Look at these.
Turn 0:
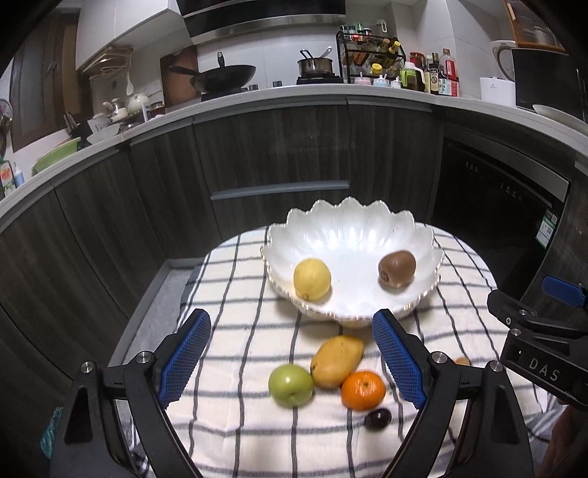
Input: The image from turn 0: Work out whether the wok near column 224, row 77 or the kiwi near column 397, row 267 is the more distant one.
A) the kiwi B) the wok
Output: B
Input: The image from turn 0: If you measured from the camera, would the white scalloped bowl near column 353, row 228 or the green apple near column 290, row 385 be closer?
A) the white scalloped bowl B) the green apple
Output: B
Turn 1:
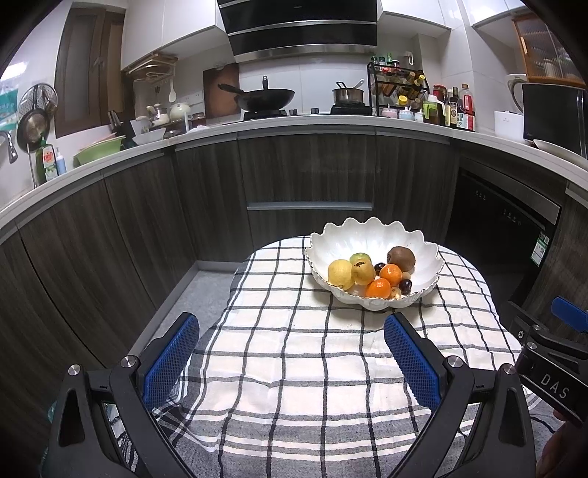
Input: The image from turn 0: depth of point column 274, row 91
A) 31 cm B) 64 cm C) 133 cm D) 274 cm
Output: B
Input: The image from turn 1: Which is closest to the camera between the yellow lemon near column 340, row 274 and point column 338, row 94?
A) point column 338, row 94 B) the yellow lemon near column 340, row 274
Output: B
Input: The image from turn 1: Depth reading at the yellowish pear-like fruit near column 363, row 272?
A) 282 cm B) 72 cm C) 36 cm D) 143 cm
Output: C
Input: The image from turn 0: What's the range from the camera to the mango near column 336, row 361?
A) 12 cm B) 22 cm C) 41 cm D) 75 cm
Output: B
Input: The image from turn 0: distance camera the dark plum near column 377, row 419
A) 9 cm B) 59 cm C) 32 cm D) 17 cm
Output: D
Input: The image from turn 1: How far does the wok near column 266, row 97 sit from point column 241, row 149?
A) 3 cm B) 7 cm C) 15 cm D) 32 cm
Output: D
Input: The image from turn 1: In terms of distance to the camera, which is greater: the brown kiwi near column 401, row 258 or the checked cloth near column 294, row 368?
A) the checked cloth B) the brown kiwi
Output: B
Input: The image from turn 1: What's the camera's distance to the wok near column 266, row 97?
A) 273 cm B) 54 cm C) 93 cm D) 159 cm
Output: C
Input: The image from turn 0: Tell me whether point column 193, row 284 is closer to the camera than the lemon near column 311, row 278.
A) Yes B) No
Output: B
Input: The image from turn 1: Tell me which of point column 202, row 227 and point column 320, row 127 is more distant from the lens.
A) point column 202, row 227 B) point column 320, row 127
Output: A
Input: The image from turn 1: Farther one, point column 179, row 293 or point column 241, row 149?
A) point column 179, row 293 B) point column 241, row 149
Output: A
